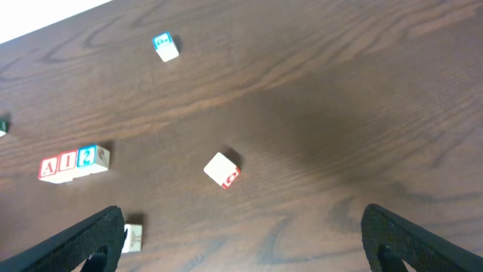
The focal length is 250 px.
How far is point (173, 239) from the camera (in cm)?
30.6
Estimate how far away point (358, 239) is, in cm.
27.0
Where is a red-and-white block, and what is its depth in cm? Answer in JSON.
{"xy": [222, 170], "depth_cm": 29.8}
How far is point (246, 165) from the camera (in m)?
0.326
